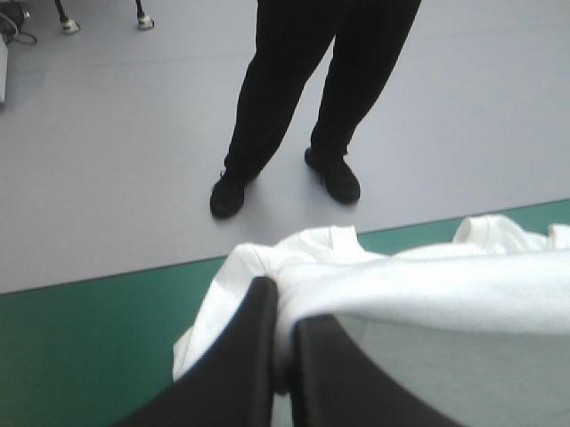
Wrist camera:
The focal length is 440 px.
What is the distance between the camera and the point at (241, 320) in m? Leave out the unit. 0.09
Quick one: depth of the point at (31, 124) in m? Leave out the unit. 1.75
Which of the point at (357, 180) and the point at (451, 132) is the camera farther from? point at (451, 132)
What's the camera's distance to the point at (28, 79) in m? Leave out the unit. 1.94
